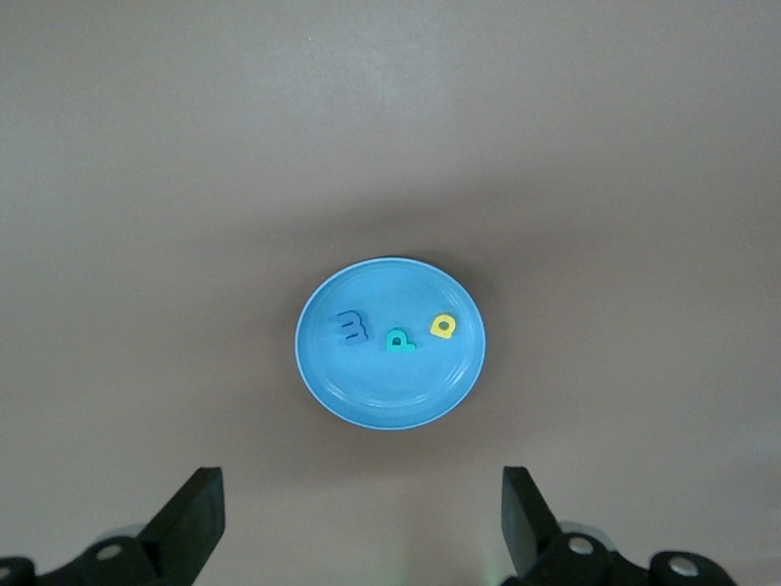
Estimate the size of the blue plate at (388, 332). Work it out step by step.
Actual size: about 19.7 cm
Opposite edges: (295, 343), (485, 343)
Size in the image = 485 - 295 = 190 px
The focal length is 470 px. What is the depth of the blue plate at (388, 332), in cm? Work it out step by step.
Distance = focal length * actual size / size in the image = 470 * 19.7 / 190 = 48.7 cm
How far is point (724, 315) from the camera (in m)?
0.517
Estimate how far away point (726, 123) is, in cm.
45.1
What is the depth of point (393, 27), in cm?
41.7
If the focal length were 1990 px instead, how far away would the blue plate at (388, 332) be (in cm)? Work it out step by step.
Distance = focal length * actual size / size in the image = 1990 * 19.7 / 190 = 206.3 cm
